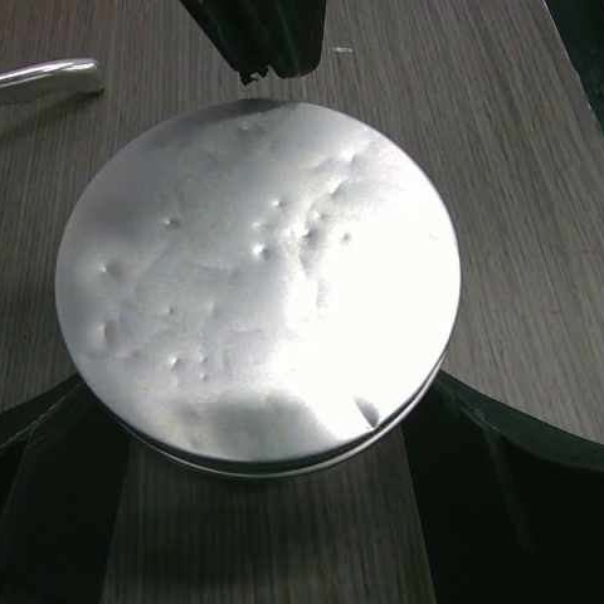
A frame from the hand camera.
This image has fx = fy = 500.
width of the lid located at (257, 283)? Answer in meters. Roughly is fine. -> 0.08 m
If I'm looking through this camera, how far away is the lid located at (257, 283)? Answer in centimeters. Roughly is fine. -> 10 cm
